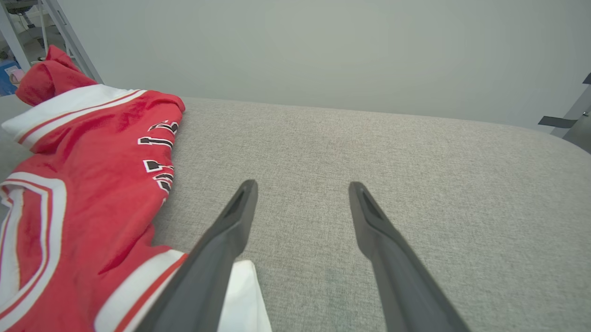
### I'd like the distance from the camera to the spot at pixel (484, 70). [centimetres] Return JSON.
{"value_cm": 40.7}

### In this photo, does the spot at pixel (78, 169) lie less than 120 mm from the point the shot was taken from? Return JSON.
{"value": false}

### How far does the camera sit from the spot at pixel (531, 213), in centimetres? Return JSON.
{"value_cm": 18.9}

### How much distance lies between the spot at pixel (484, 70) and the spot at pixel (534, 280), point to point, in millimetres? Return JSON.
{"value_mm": 404}

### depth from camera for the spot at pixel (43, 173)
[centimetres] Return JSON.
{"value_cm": 19.0}

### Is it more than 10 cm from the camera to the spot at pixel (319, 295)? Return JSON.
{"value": true}

